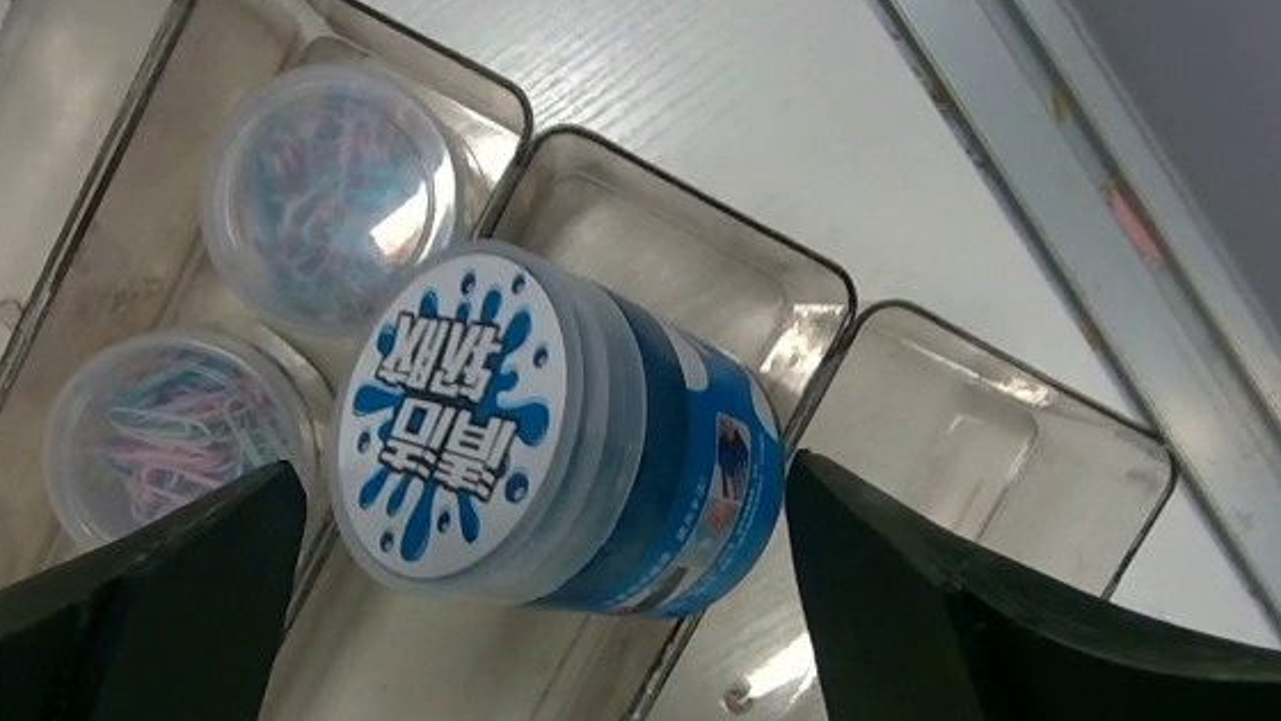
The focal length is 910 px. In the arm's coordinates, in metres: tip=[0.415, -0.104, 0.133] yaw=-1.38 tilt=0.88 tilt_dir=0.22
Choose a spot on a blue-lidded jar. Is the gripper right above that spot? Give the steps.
Blue-lidded jar: at (547, 447)
Where the gripper would land: (542, 478)
Gap right in the image ≈ 0.001 m
Gap up in the image ≈ 0.006 m
Image right, in the arm's axes = (cos(yaw), sin(yaw)) = (cos(-1.38), sin(-1.38)) = (0.190, -0.982)
Image up, in the arm's axes = (-sin(yaw), cos(yaw)) = (0.982, 0.190)
Move = gap right × image right + gap up × image up = 0.001 × (0.190, -0.982) + 0.006 × (0.982, 0.190) = (0.006, 0.000) m
Target = tip + move = (0.415, -0.104) + (0.006, 0.000) = (0.421, -0.104) m
Distance to move = √(0.006² + 0.000²) = 0.006 m
Lined up (within 0.02 m)? 0.006 < 0.02, so yes
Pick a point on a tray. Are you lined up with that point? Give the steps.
Tray: at (939, 417)
Where the gripper would land: (542, 478)
Gap right in the image ≈ 0.102 m
Gap up in the image ≈ 0.002 m
Image right, in the arm's axes = (cos(yaw), sin(yaw)) = (cos(-1.38), sin(-1.38)) = (0.190, -0.982)
Image up, in the arm's axes = (-sin(yaw), cos(yaw)) = (0.982, 0.190)
Move = gap right × image right + gap up × image up = 0.102 × (0.190, -0.982) + 0.002 × (0.982, 0.190) = (0.021, -0.100) m
Target = tip + move = (0.415, -0.104) + (0.021, -0.100) = (0.436, -0.204) m
Distance to move = √(0.021² + (-0.100)²) = 0.102 m
Lined up (within 0.02 m)? 0.102 ≥ 0.02, so no
